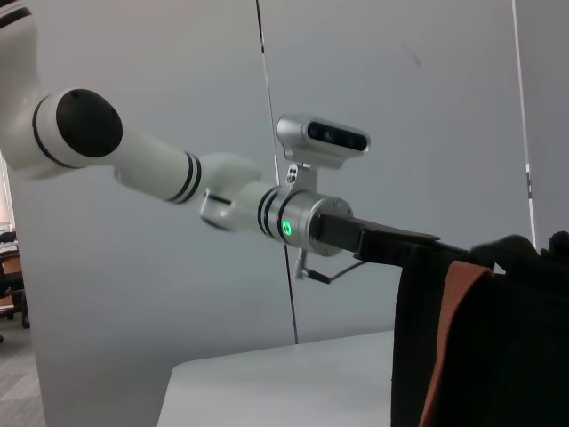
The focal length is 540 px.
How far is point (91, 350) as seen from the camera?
81.1cm

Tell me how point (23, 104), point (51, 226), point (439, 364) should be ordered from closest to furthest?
point (439, 364), point (23, 104), point (51, 226)

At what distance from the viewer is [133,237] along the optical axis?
80.3cm

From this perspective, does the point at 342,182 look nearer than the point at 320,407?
No

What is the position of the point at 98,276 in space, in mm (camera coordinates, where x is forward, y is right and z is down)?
(802, -285, 91)

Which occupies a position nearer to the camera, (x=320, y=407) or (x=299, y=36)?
(x=320, y=407)

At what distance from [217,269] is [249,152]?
18.6 centimetres

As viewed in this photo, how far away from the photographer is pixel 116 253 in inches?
31.58

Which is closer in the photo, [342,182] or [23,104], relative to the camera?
[23,104]

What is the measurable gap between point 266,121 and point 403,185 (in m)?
0.236

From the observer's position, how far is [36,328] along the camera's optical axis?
799 millimetres

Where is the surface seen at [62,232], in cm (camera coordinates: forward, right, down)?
(79.1, -33.2, 2.6)

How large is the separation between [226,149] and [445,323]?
0.591 meters

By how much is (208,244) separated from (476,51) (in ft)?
1.668

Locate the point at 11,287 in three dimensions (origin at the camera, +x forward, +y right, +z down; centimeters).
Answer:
(356.7, -183.3, 47.9)

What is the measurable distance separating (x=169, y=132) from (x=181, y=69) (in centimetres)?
9.3

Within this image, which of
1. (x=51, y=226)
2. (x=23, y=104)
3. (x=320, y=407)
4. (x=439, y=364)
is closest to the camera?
(x=439, y=364)

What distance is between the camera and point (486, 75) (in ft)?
2.763

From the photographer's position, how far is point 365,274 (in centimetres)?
85.1

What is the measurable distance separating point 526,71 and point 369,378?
526 millimetres

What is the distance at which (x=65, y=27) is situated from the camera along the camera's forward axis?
76.5cm

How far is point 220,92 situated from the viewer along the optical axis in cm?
79.9

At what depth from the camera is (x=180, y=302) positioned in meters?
0.820
